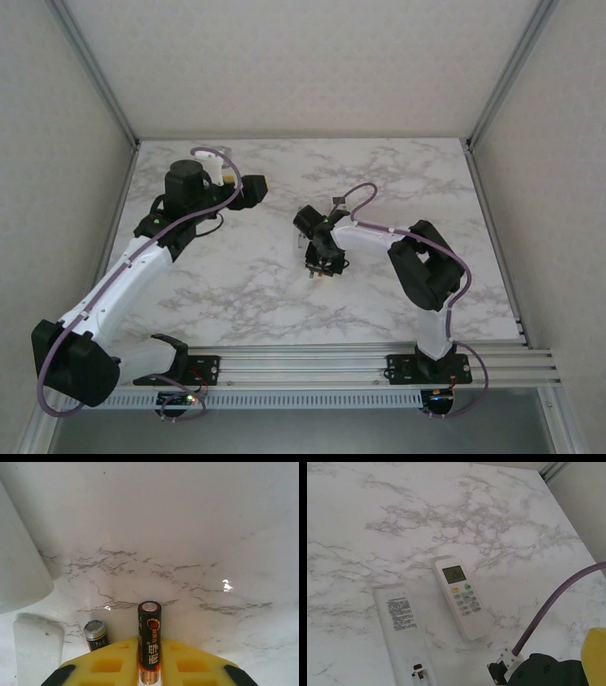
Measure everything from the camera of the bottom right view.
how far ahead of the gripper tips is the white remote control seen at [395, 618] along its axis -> Roughly 8.4 in.
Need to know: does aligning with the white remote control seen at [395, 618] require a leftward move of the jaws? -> Yes.
